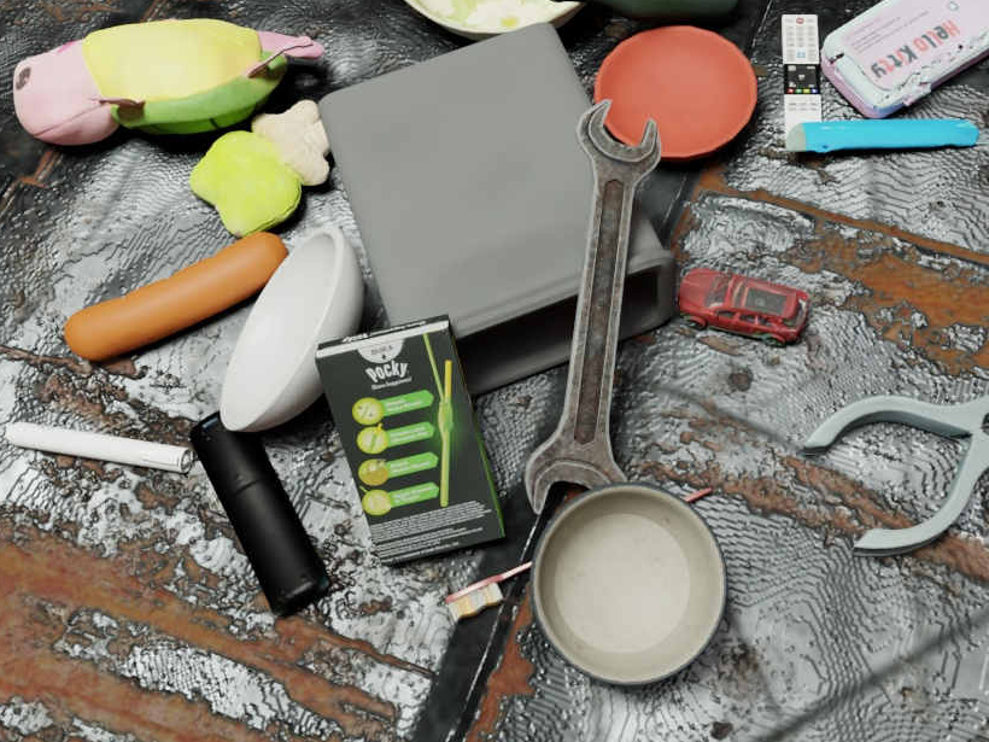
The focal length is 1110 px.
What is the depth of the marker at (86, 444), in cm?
75.6
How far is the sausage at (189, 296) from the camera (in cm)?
79.2
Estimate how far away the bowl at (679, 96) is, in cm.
84.5
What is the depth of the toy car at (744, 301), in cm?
76.9
